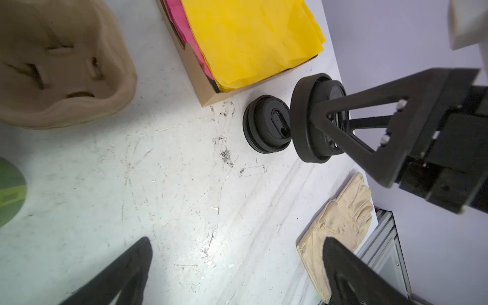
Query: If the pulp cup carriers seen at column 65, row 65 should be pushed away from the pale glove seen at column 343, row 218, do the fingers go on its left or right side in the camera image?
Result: right
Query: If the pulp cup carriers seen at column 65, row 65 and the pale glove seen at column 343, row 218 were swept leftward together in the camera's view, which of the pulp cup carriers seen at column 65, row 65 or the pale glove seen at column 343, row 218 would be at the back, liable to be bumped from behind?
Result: the pale glove
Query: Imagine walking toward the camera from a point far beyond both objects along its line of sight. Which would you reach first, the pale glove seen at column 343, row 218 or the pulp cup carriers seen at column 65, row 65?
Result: the pale glove
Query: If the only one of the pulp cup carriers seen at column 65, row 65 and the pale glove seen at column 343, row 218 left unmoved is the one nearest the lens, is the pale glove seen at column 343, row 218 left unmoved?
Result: no
